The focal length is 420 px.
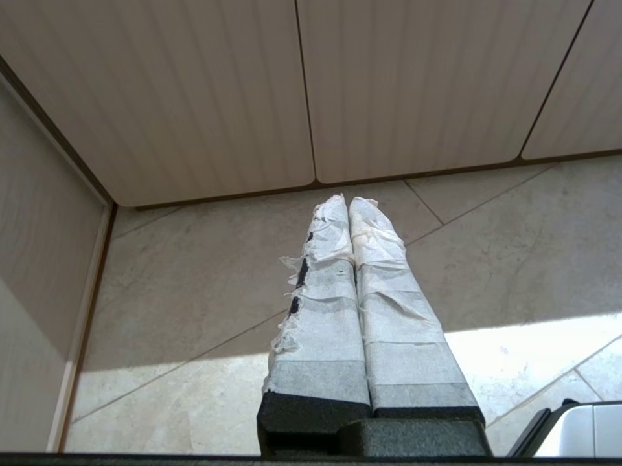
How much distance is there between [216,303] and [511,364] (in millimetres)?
538

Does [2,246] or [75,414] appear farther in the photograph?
[75,414]

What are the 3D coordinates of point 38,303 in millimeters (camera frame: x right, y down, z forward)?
(-440, 113, 672)

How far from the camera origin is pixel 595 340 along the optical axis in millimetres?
716

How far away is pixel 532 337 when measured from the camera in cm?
73.0

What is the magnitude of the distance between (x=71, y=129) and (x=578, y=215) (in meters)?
0.969

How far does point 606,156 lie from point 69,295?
1142 millimetres

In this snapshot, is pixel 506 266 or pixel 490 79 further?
pixel 506 266

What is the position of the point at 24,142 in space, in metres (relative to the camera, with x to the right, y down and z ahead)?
(-0.466, -0.148, 0.680)

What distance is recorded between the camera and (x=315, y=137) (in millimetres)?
776

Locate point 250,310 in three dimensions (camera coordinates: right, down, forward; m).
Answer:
(-0.115, 0.146, 0.794)

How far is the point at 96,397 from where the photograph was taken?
72.1cm

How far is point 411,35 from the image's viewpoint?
618mm

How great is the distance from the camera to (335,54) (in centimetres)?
63.4

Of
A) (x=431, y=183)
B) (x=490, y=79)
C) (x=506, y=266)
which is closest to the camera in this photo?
(x=490, y=79)

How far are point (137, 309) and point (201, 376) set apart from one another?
19.6cm

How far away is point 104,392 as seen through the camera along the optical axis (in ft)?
2.380

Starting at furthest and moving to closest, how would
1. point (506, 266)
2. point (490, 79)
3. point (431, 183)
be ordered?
point (431, 183) → point (506, 266) → point (490, 79)

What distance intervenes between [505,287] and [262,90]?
56.2 centimetres

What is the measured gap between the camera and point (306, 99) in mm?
701

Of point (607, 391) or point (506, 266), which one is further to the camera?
point (506, 266)

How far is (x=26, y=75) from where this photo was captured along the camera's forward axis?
602 millimetres

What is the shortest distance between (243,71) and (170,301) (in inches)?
17.76
